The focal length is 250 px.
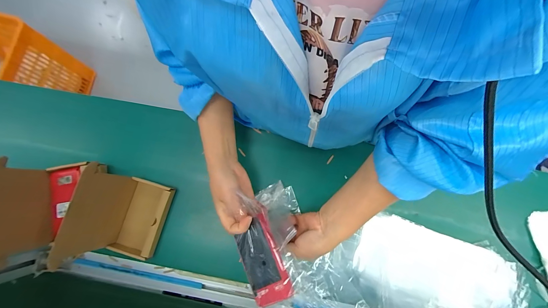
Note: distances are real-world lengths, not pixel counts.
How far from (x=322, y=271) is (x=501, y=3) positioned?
0.449 metres

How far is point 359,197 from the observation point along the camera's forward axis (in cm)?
33.3

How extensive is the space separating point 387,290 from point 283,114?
1.242ft

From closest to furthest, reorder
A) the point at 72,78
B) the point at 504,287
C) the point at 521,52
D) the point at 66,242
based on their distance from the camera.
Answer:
the point at 521,52, the point at 66,242, the point at 504,287, the point at 72,78

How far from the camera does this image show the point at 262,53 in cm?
20.9

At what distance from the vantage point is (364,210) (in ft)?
1.092

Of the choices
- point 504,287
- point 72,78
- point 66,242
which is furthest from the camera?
point 72,78

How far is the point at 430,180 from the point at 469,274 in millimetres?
301

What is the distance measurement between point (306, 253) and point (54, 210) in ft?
1.508

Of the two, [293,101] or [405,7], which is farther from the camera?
[293,101]

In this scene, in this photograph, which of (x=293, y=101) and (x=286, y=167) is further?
(x=286, y=167)

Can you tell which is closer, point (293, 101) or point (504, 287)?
point (293, 101)

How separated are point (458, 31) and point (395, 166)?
0.605 ft

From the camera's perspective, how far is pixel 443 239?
0.446 meters

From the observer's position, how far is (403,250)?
45.2 centimetres

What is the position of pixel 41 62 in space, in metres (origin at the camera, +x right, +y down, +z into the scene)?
(-1.297, -0.509, 1.338)

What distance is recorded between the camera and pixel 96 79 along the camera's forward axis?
1596 mm

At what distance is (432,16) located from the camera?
136mm

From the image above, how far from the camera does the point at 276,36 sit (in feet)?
0.589

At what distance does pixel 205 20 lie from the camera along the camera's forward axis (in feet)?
0.678

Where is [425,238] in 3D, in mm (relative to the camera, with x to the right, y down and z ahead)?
(273, 153, 450)

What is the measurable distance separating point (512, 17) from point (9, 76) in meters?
1.747

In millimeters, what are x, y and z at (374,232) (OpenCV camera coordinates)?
(189, 148, 465)
